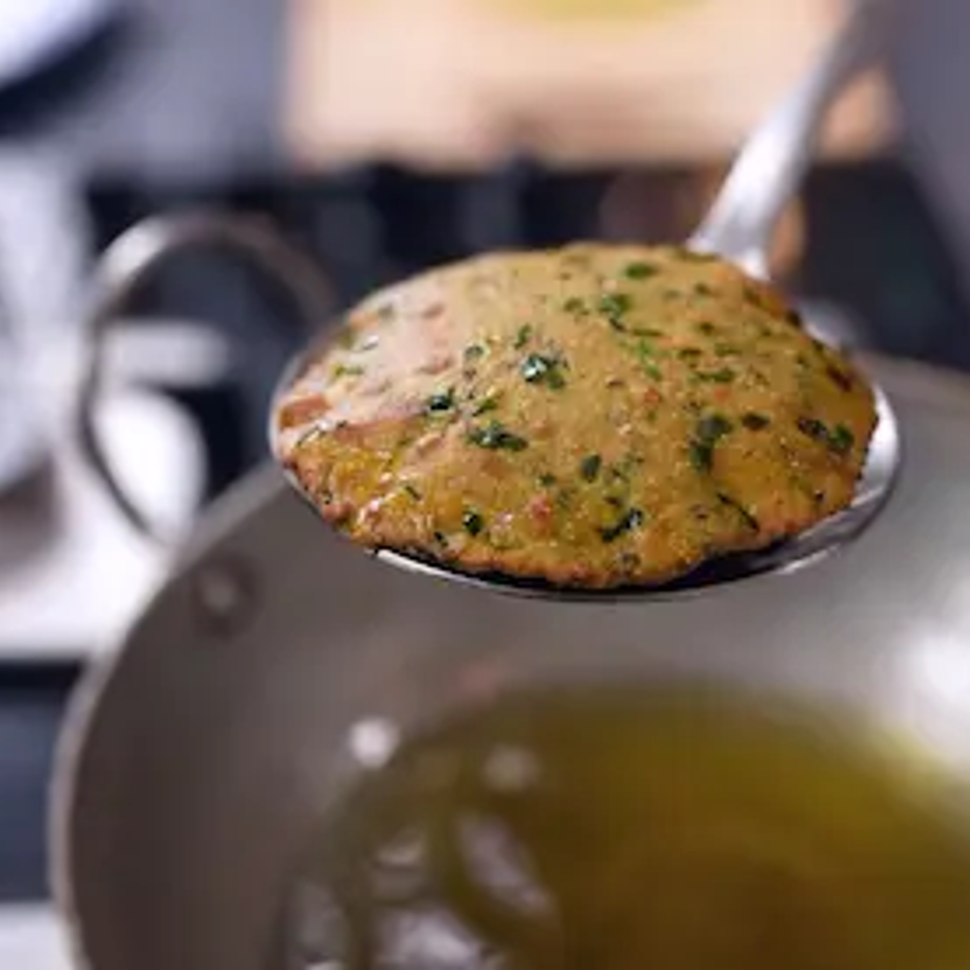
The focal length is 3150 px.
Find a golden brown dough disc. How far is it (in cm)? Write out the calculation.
Position in the image: (579, 414)
Endpoints: (278, 414), (873, 414)
Apparent size = 873 - 278 = 595 px
Physical size: about 10.3 cm
Distance = focal length * physical size / apparent size = 3150 * 10.3 / 595 = 54.5 cm
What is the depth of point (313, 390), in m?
0.568
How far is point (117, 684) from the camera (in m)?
0.572
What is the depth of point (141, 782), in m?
0.576
